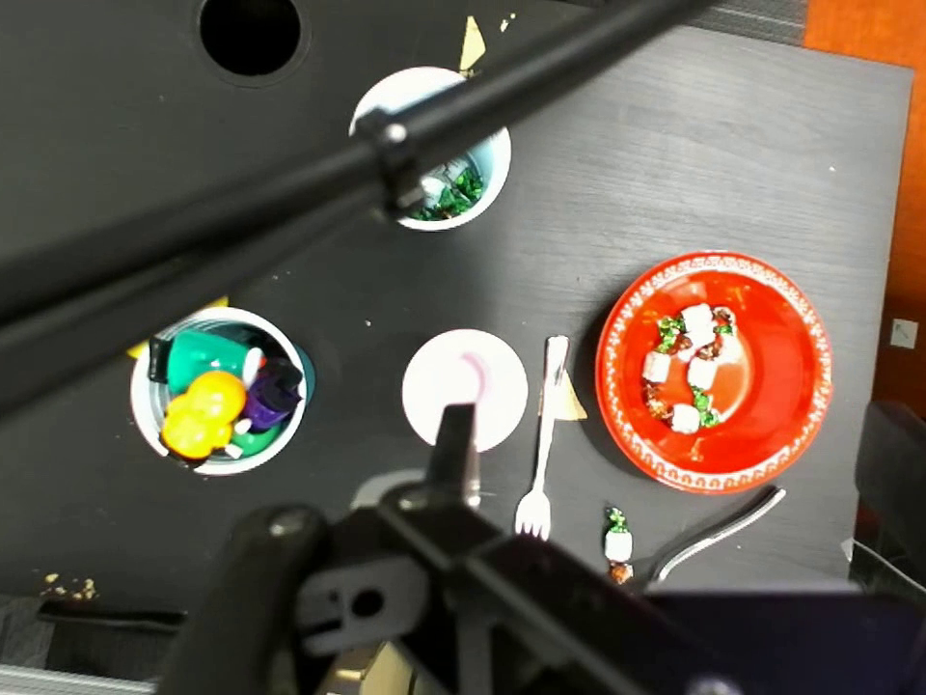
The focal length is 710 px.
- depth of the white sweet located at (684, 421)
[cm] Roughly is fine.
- 55 cm
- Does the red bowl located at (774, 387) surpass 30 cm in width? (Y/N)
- N
